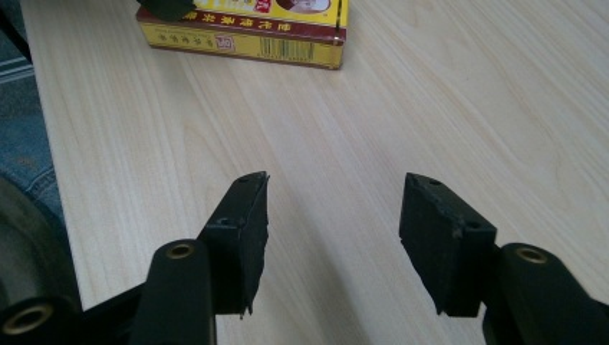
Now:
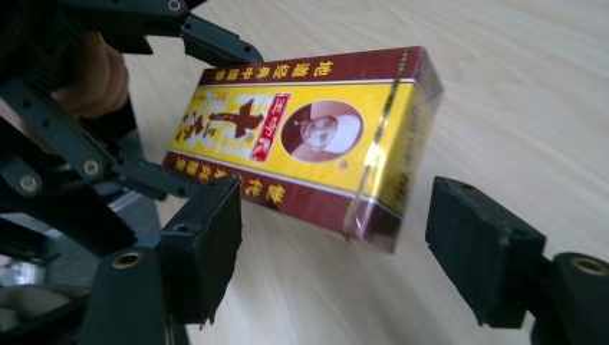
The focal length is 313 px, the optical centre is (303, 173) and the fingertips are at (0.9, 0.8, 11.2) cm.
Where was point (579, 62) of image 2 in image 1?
[515, 40]
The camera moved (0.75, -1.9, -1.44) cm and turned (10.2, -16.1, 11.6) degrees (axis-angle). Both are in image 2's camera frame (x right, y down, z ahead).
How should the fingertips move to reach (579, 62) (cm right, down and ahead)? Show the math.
Same point in image 1: (515, 40)
Lens distortion: small
With the camera's turn undone = (515, 40) rotated by (-10.2, 16.1, -11.6) degrees = (615, 22)
Parallax in y = 22 - 62 = -40 px
Pixels from centre = 22 - 173 = -151 px
Depth = (focal length × move down - pixels from centre × move ahead) / parallax = (313 × (-1.9) - (-151) × (-1.44)) / (-40) = (-594.7 - 217.44) / (-40) = -812.14 / (-40) = 20.3 cm
Right of the camera ≈ 18.1 cm
Down from the camera ≈ -7.3 cm
Offset = (right, down, depth) - fingertips = (18.1, -7.3, 20.3) - (0.9, 0.8, 11.2) = (17.2, -8.1, 9.1) cm
Between the fingers? no
